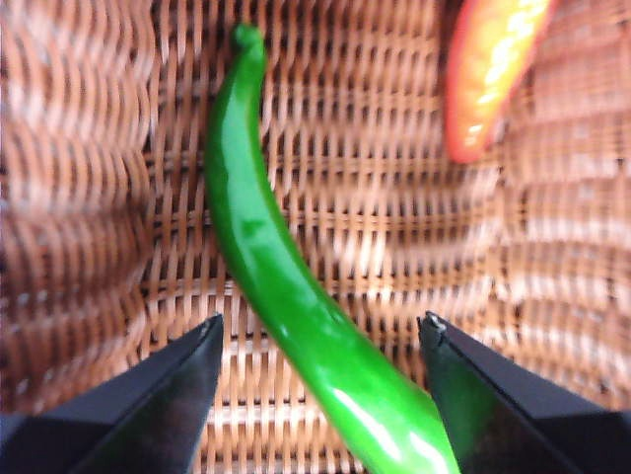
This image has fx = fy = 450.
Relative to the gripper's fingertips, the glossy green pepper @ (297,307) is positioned 0.7 centimetres left, 0.6 centimetres up and 0.2 centimetres forward.
